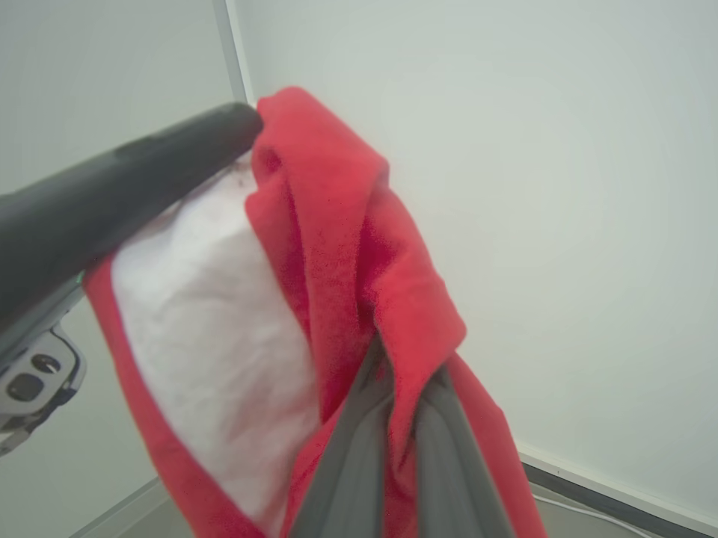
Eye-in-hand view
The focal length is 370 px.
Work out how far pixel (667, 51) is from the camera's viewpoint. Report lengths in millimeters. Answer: about 363 millimeters
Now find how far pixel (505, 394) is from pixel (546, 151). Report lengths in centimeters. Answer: about 41.5 centimeters
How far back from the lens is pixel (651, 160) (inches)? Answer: about 15.7 inches
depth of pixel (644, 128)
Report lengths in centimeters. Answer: about 39.5 centimeters
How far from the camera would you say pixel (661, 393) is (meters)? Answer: about 0.453 meters
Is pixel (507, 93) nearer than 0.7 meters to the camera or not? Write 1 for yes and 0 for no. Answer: 1
